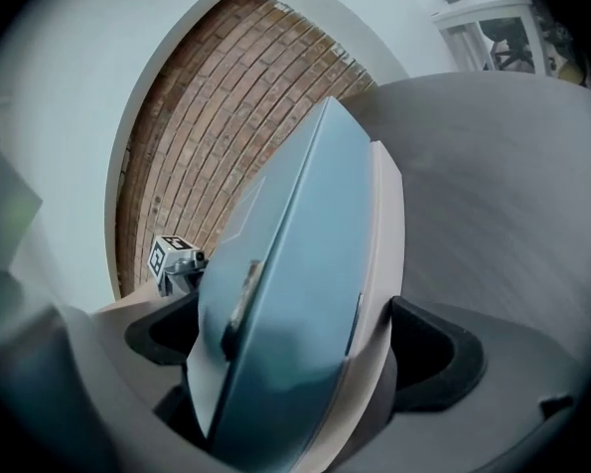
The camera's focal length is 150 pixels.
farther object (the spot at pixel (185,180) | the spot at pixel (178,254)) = the spot at pixel (185,180)
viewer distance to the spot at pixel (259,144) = 54.7 centimeters
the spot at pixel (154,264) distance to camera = 20.7 centimeters
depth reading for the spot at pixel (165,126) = 40.6 centimeters
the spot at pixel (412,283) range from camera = 10.3 centimeters
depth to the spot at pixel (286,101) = 46.7 centimeters
